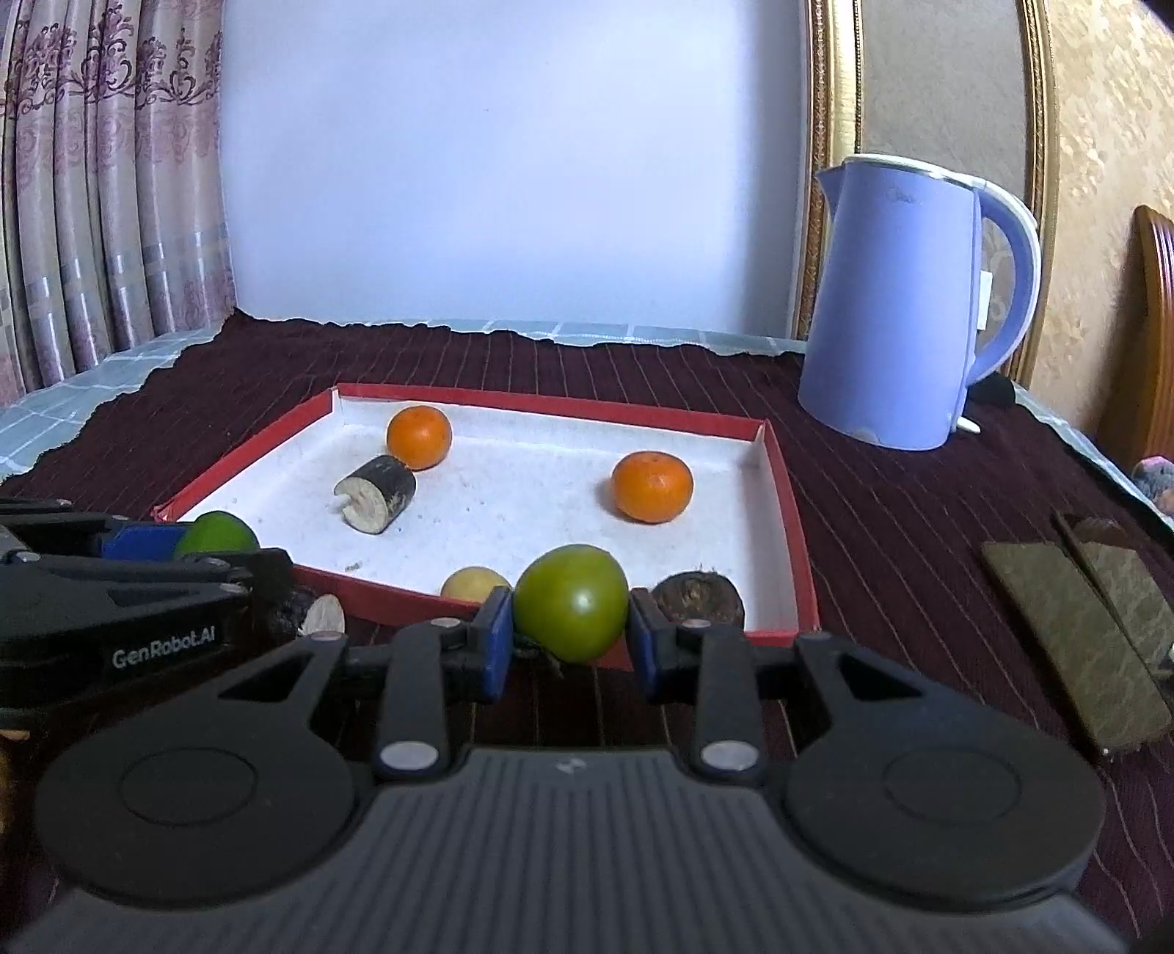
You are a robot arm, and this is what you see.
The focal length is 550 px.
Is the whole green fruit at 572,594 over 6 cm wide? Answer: No.
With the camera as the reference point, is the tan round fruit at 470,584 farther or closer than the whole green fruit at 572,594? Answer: farther
